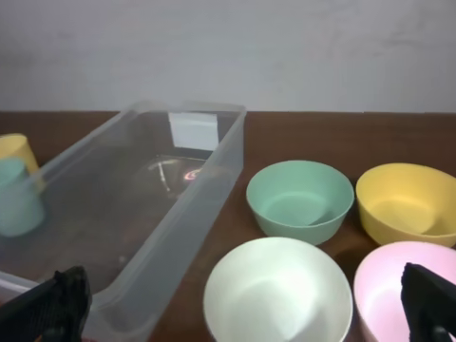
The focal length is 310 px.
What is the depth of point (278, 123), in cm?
60.1
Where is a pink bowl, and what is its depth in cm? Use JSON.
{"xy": [444, 260], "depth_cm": 27.0}
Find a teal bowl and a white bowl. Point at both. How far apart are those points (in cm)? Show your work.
Teal bowl: at (300, 193), depth ~ 41.3 cm
White bowl: at (278, 294), depth ~ 29.8 cm
Difference across the image ~ 9.9 cm
Depth difference = 41.3 - 29.8 = 11.5 cm
Distance = sqrt(difference across the image**2 + depth difference**2) = sqrt(9.9**2 + 11.5**2) = 15.2 cm
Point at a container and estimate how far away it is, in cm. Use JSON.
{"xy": [140, 180], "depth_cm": 48.2}
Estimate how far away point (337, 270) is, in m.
0.260
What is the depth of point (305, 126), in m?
0.580
